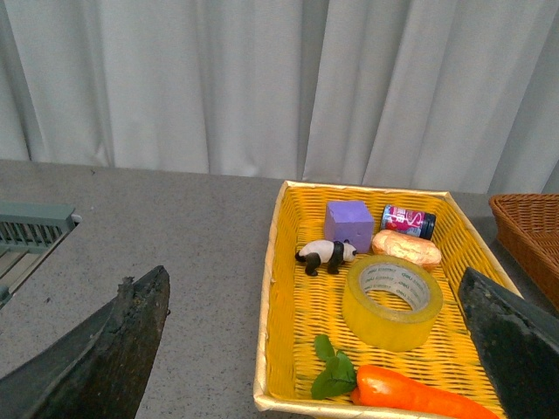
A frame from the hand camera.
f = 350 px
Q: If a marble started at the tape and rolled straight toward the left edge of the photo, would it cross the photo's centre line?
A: yes
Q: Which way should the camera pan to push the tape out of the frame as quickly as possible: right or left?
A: left
